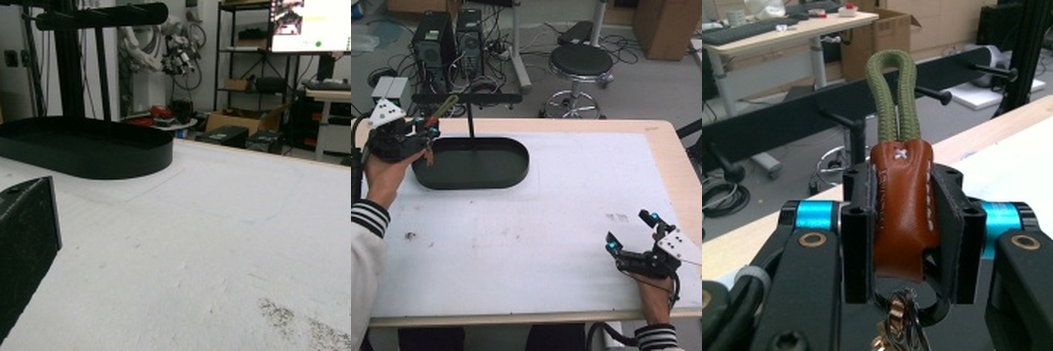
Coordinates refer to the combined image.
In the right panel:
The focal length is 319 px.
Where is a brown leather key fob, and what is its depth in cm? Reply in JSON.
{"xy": [903, 212], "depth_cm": 9.0}
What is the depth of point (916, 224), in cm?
8.9
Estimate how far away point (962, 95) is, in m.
2.28
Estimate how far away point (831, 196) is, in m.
0.45
